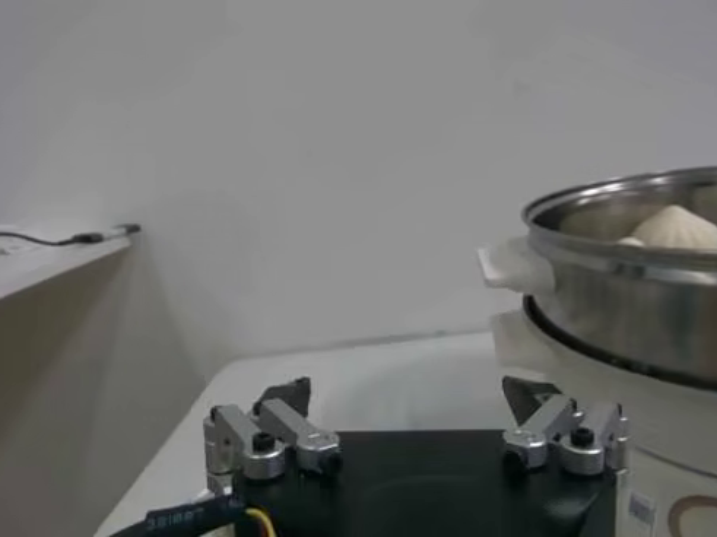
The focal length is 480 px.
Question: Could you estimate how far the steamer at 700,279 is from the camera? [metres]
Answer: Around 0.218 metres.

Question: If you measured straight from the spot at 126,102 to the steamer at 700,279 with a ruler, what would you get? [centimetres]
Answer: Roughly 68.1 centimetres.

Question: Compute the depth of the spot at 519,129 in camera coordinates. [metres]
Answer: Close to 0.609 metres.

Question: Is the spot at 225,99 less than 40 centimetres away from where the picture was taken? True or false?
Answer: false

